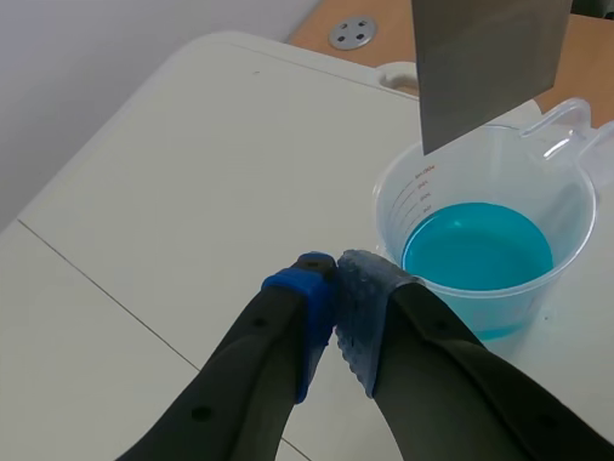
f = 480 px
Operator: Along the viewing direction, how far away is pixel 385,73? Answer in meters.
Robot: 0.410
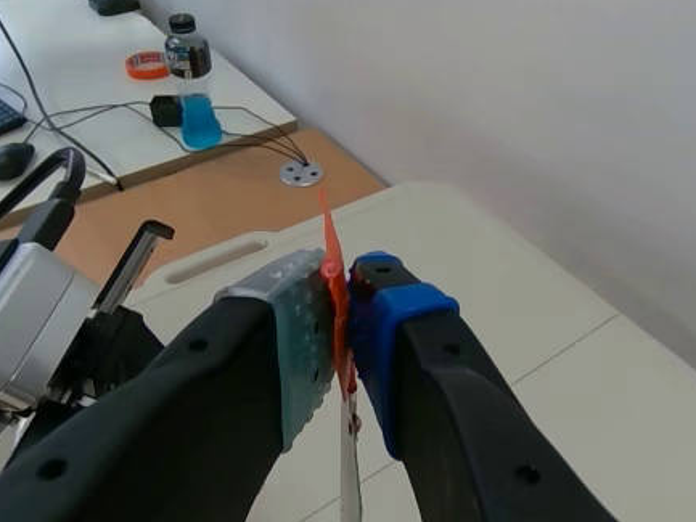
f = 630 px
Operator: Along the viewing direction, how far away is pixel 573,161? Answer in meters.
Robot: 0.715
